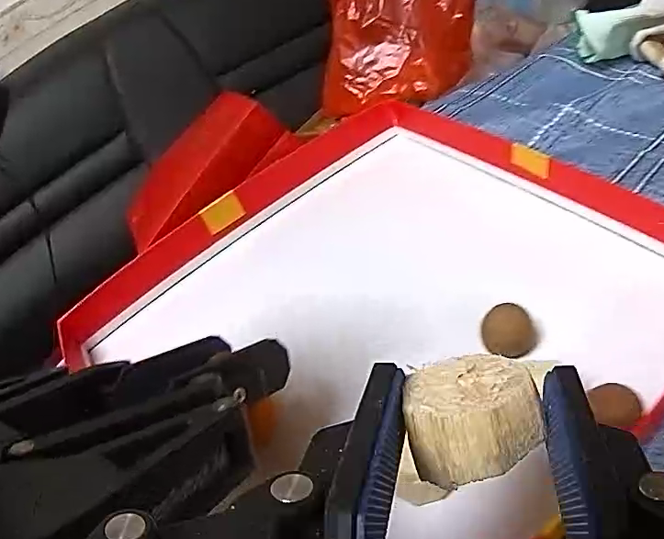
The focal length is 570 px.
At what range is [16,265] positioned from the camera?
39.22 inches

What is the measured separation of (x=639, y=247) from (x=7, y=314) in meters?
1.085

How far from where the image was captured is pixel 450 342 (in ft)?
0.795

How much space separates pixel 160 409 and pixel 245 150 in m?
0.728

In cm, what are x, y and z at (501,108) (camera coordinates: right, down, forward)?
(11.7, -11.3, 37.4)

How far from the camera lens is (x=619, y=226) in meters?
0.250

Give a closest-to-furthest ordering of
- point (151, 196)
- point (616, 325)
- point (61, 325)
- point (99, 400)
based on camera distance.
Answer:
point (99, 400), point (616, 325), point (61, 325), point (151, 196)

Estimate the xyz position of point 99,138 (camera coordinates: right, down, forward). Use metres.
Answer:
(-0.468, -0.243, 1.029)

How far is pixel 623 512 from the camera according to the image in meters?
0.068

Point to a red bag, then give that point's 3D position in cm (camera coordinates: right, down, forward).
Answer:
(401, 17), at (9.8, -40.2, 84.2)

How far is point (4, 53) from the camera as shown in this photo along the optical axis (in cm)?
108.1

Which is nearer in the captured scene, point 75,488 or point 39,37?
point 75,488

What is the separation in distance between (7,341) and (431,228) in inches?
39.31

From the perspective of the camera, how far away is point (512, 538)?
0.172 m

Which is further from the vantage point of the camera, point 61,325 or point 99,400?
point 61,325

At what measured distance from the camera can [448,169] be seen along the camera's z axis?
13.29 inches

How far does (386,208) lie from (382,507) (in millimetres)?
254

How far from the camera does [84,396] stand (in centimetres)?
18.3

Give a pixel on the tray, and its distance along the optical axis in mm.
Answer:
(631, 201), 238 mm
